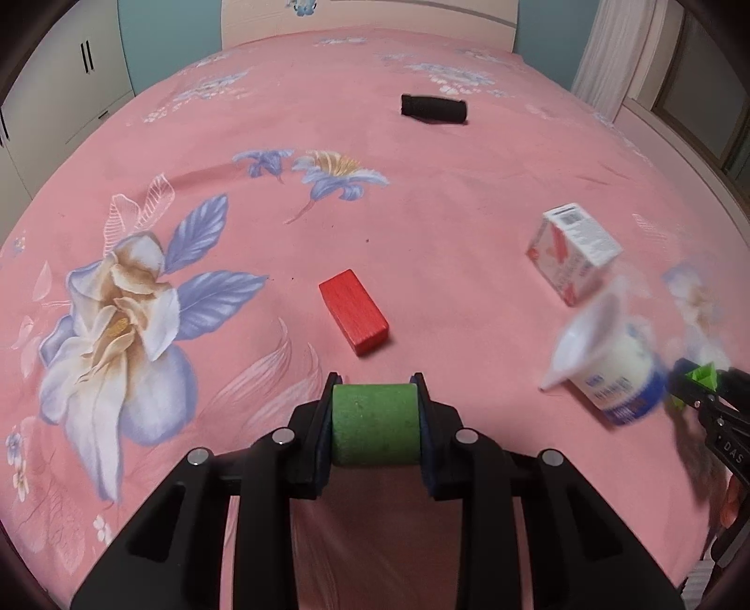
1. If a photographer sorted just the red block located at (354, 310) and the black roll into near and far layers, would the red block located at (354, 310) go in the foreground or the background?
the foreground
2. Would the camera flash's light be weaker by the time it reached the dark green cylinder block located at (375, 424) than at the black roll?
no
3. Reading the picture as a north-up map, is the red block located at (354, 310) further north than the black roll?
no
